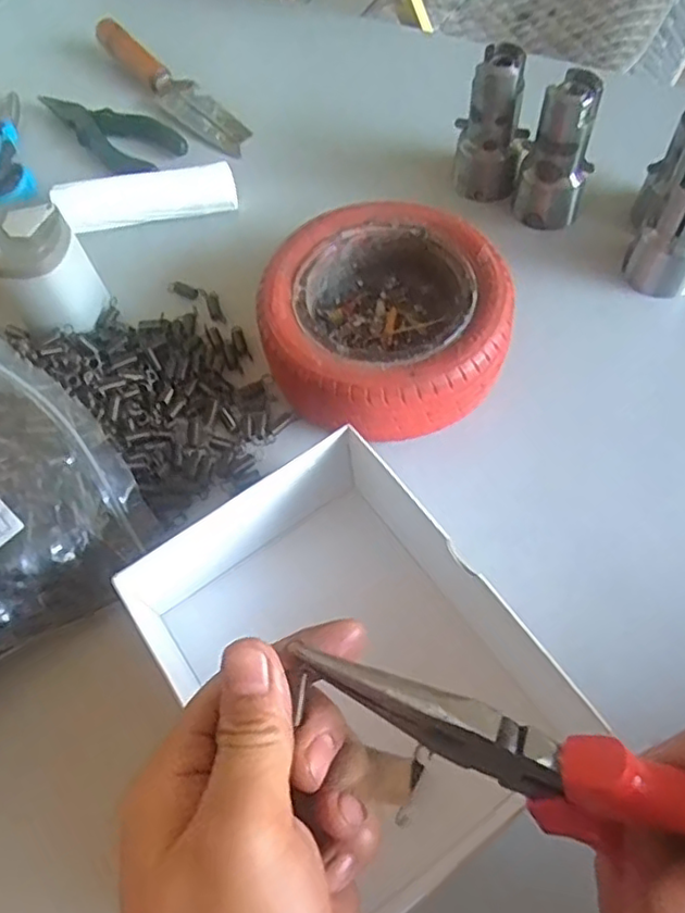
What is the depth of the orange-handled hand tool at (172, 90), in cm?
58.3
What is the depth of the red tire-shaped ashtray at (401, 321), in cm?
42.2
